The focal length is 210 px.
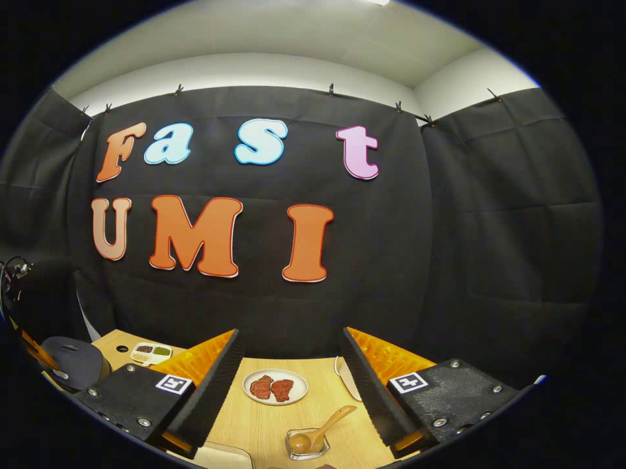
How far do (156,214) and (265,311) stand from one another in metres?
0.57

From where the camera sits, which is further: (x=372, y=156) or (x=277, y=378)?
(x=372, y=156)

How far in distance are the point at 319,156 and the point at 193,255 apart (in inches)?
24.07

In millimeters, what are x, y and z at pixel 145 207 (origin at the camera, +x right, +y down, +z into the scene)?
(-617, -120, 585)

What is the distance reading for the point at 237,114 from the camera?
26.34 inches

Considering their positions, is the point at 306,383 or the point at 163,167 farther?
the point at 163,167

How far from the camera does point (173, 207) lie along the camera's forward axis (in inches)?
24.12

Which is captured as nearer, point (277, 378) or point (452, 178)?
point (277, 378)

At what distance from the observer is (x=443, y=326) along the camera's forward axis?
67.4cm

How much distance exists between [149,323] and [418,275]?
1158 millimetres

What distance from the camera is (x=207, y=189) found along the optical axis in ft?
2.11

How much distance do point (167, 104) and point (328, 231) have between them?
976mm

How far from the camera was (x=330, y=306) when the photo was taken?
73.4 centimetres

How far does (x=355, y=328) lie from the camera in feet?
2.47

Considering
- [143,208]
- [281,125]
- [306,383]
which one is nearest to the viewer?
[306,383]

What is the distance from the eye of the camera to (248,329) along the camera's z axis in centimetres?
67.0

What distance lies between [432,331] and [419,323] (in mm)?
82

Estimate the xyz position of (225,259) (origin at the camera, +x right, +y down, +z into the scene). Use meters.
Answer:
(-0.293, 0.097, 0.658)

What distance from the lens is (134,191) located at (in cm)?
56.9

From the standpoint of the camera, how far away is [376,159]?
2.602 feet

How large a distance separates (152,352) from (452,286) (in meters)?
1.19

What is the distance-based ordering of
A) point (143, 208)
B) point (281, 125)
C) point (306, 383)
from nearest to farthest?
1. point (306, 383)
2. point (143, 208)
3. point (281, 125)

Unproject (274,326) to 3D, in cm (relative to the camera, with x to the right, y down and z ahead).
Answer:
(-13.3, 38.2, 69.1)
